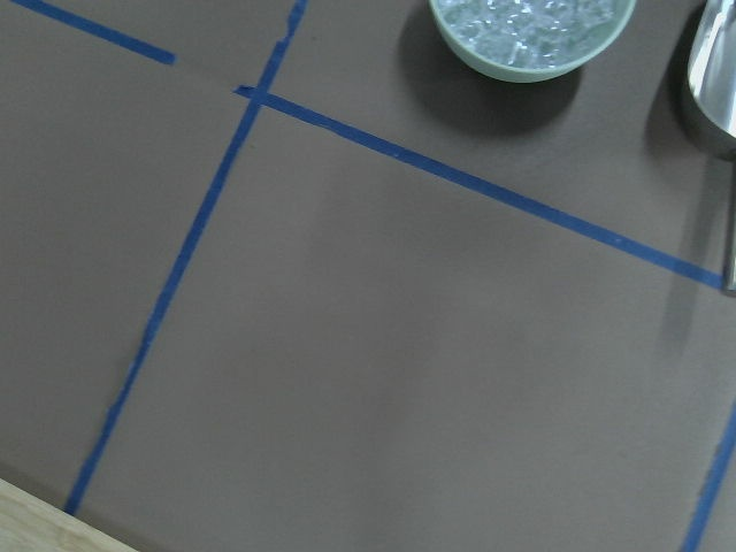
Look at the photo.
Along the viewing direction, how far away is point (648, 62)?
about 39.3 centimeters

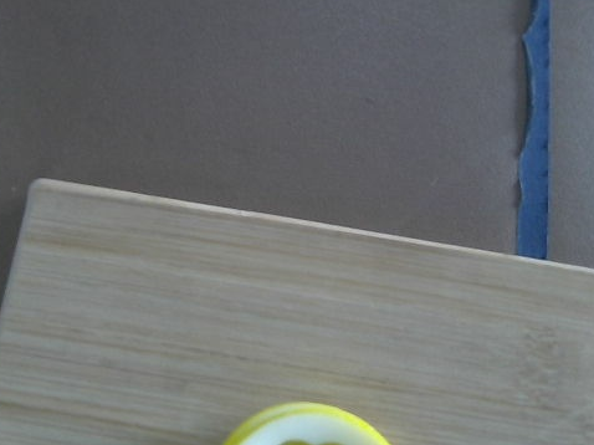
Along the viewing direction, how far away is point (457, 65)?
about 20.2 centimeters

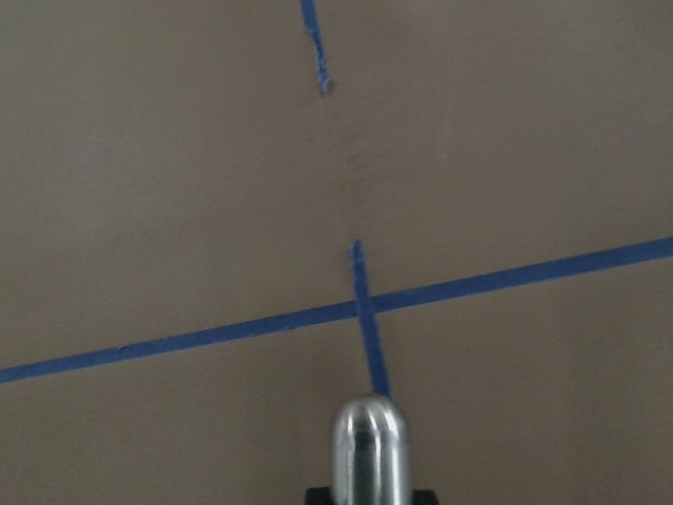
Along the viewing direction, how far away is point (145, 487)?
about 29.2 centimeters

